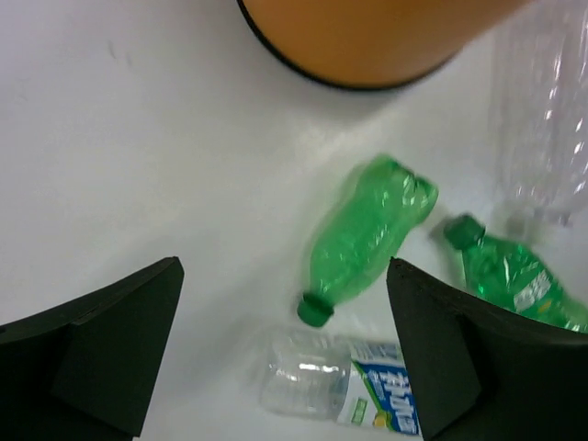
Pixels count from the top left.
Holding the gripper in place, would the green bottle at [390, 201] need a rightward shift to come in line with it? Reply YES or NO.

NO

Which way in the image, up or down, should the robot move the green bottle at [390, 201] to put it at the labelled bottle at [352, 381]?

down

In this image, should the gripper shift left or right to widen the gap between itself and the labelled bottle at [352, 381]?

left

